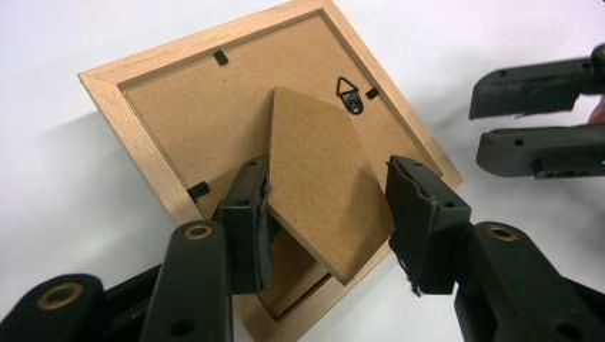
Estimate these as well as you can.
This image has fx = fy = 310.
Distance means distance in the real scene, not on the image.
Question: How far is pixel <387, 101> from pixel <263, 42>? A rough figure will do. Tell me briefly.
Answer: Straight-line distance, pixel <387, 101> to pixel <263, 42>: 6cm.

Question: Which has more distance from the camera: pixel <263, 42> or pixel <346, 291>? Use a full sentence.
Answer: Comparing pixel <346, 291> with pixel <263, 42>, the object at greater depth is pixel <263, 42>.

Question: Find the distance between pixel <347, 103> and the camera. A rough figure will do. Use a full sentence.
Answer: From the lens, pixel <347, 103> is about 14cm away.

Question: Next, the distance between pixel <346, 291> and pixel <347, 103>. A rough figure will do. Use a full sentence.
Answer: In the real scene, pixel <346, 291> and pixel <347, 103> are separated by 8cm, point to point.

